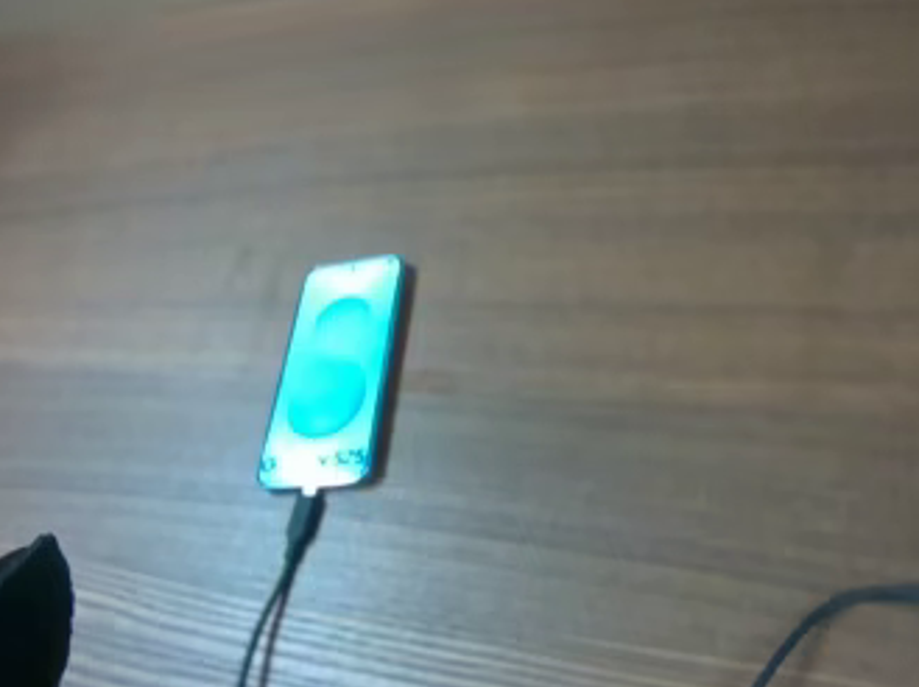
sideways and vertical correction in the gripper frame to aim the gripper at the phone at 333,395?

left 99 mm; down 204 mm

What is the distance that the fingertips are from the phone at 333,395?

approx 422 mm

